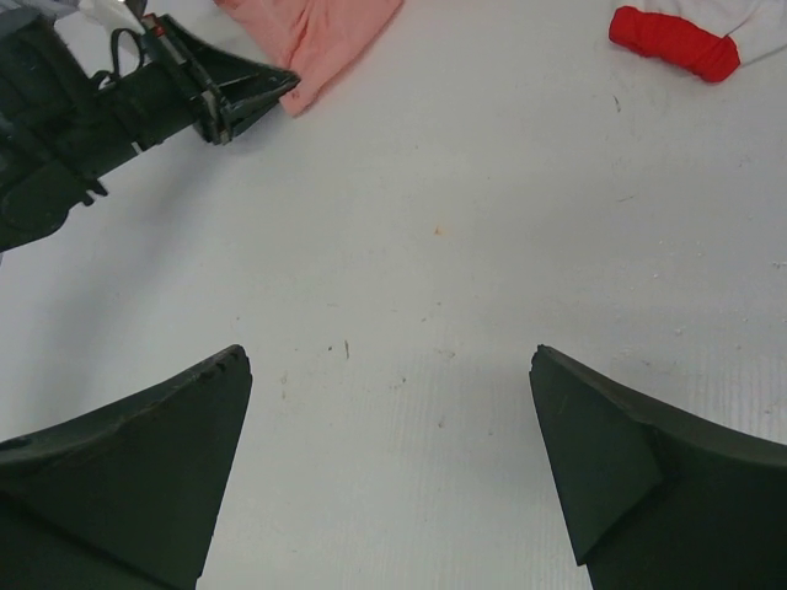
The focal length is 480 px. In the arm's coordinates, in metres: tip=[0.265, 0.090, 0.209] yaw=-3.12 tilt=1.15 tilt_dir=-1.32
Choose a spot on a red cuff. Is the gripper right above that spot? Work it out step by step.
Red cuff: at (668, 37)
Spot straight below the gripper: (528, 379)
Offset right in the picture: about 0.105 m
Offset up in the picture: about 0.209 m
Picture right, in the arm's axes = (cos(yaw), sin(yaw)) = (cos(-3.12), sin(-3.12)) = (-1.000, -0.022)
Picture up, in the arm's axes = (-sin(yaw), cos(yaw)) = (0.022, -1.000)
Move = offset right * picture right + offset up * picture up = 0.105 * (-1.000, -0.022) + 0.209 * (0.022, -1.000) = (-0.100, -0.211) m
New position = tip + move = (0.265, 0.090) + (-0.100, -0.211) = (0.165, -0.121) m
Length of the move = sqrt((-0.100)^2 + (-0.211)^2) = 0.233 m
Lined up (within 0.02 m)? 0.233 >= 0.02, so no
